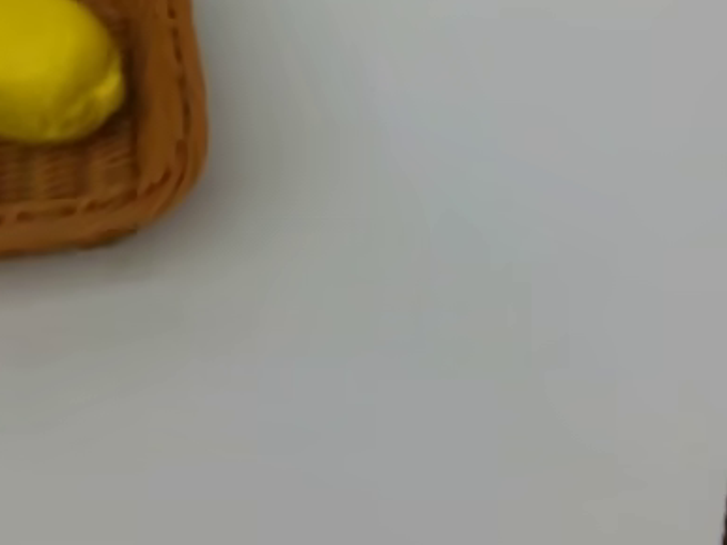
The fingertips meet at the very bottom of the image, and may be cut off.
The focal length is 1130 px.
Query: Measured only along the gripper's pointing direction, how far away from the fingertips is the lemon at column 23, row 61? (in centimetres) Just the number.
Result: 33.6
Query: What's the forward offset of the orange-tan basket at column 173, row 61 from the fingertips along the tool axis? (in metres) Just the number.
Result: 0.338
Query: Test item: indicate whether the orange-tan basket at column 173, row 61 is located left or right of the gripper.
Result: left
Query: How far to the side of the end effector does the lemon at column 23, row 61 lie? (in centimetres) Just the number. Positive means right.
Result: -9.3
